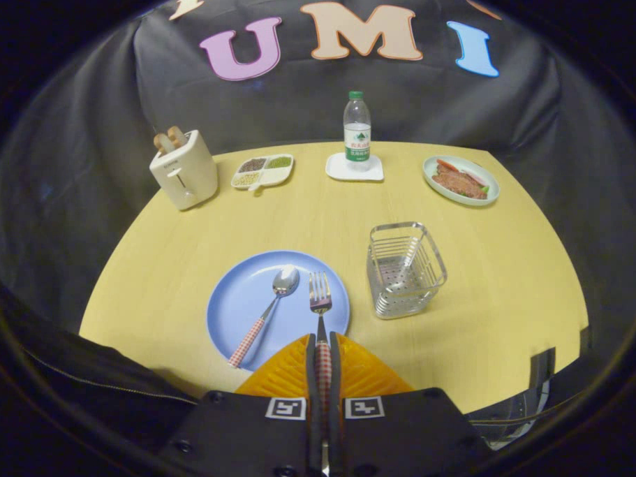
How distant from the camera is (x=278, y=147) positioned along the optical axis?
2.275 feet

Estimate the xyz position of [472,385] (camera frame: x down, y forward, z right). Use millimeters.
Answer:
(224, 186, 206)

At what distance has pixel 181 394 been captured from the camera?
0.696 feet

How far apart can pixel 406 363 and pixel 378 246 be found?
0.611 feet

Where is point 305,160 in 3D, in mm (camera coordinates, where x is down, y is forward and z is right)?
(-251, 606, -36)

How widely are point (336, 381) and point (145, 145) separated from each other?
108.6cm

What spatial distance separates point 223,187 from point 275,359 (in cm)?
56.9

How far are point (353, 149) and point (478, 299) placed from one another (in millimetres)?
426

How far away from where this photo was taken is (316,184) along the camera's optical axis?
0.52 m

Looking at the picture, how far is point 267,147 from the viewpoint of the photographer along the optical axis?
716 mm

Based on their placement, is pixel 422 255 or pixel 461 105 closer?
pixel 422 255

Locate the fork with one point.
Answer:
(320, 300)

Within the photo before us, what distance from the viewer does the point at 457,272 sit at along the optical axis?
1.042 ft

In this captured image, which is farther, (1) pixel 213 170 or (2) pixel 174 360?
(1) pixel 213 170

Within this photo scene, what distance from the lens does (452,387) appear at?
19.5 centimetres

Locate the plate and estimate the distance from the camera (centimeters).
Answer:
[236,314], 30.9 centimeters

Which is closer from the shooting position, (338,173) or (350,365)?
(350,365)

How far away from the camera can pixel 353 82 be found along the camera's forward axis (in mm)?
533

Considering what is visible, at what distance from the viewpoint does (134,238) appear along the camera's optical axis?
47.1 cm
